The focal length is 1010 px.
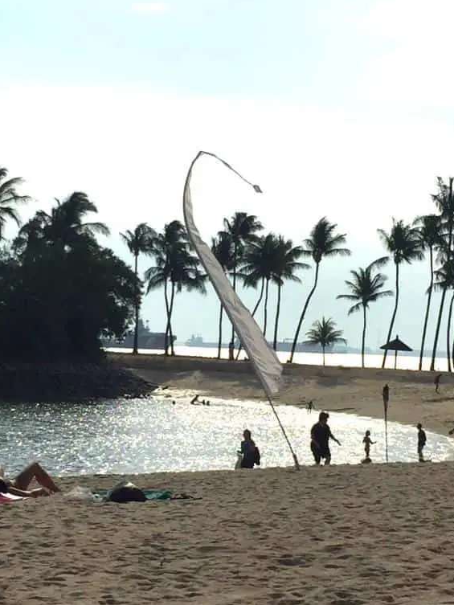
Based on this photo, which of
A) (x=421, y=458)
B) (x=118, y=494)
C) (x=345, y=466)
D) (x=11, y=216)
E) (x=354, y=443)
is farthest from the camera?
(x=11, y=216)

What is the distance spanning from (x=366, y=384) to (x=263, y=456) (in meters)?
30.2

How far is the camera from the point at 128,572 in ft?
27.8

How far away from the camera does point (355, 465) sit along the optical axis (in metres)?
18.9

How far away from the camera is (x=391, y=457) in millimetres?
33979

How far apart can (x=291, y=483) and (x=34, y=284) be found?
210 ft

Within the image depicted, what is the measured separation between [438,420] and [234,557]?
133 ft

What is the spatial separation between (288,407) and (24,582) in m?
53.8

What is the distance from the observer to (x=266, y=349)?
46.6ft

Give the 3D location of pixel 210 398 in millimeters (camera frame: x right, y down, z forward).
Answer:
(-1166, 6589, 69436)

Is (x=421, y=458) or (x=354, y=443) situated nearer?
(x=421, y=458)

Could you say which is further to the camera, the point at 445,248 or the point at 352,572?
the point at 445,248

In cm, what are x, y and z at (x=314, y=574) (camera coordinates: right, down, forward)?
(71, 220, 820)

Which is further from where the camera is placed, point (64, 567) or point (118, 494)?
point (118, 494)

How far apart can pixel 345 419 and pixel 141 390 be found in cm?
2696

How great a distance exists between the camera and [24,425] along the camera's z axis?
164ft

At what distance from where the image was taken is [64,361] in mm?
79449

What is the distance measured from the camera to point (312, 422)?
169 feet

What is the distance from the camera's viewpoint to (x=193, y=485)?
50.3 feet

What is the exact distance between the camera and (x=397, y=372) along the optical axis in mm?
67785

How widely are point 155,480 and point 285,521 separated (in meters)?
6.04

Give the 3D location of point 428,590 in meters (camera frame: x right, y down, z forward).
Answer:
(1.49, 2.13, 7.50)

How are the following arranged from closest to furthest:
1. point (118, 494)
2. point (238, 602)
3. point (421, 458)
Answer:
point (238, 602)
point (118, 494)
point (421, 458)
